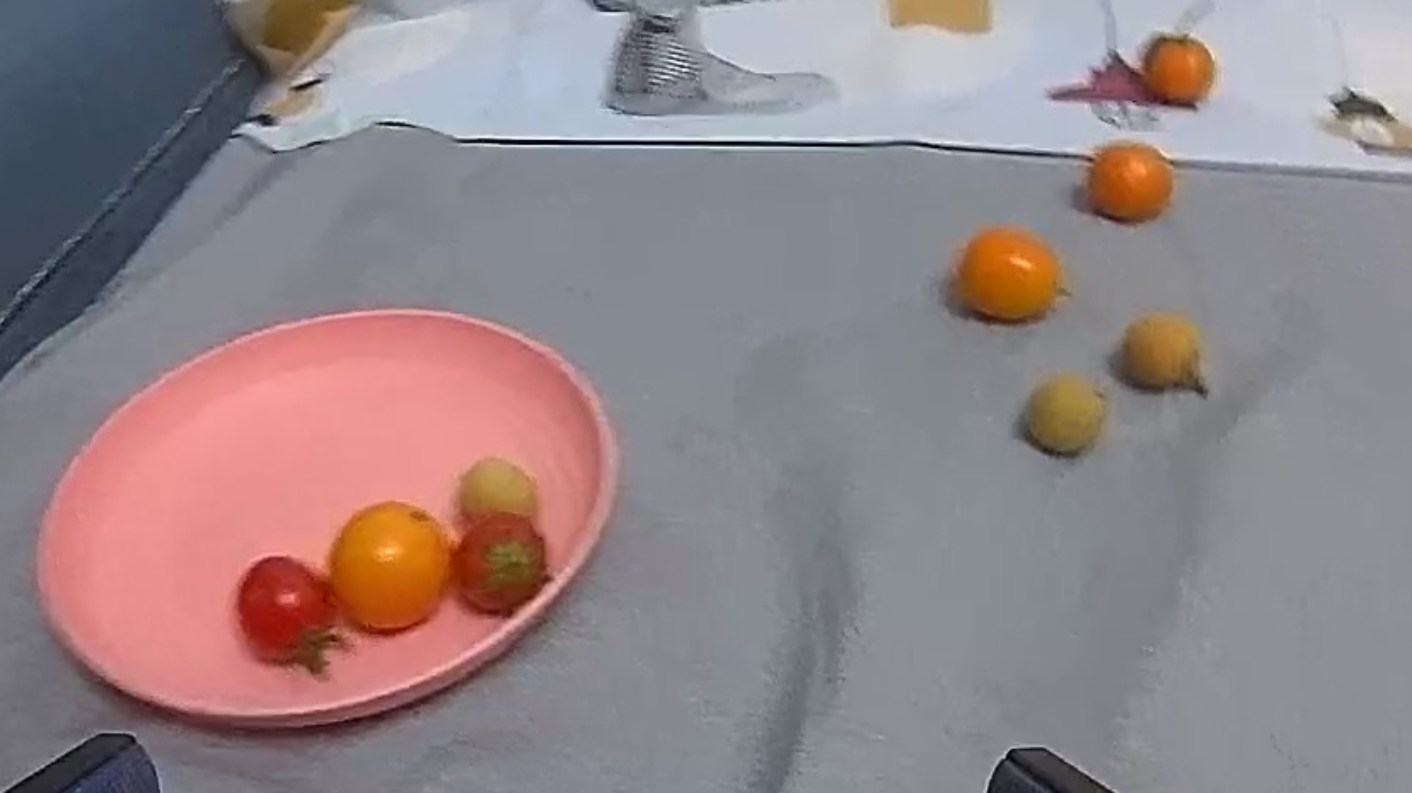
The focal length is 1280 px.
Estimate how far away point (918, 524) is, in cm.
40.4
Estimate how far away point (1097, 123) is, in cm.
59.0
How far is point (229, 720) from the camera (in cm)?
36.3
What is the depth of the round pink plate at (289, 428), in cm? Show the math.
Physical size ≈ 19.7 cm
Edges: (48, 613), (608, 426)
Size in the image = √((608 − 48)² + (613 − 426)²) = 590 px
Depth = focal length × physical size / size in the image = 1280 × 19.7 / 590 = 42.7 cm
